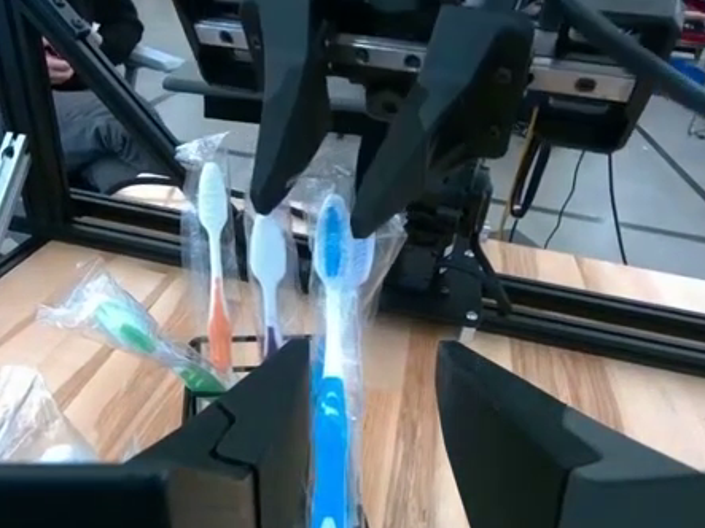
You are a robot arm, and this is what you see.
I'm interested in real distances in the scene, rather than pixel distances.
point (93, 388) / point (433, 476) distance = 24.2 centimeters
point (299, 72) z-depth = 16.4 centimeters
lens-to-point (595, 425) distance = 7.0 centimeters
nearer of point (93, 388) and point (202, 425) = point (202, 425)
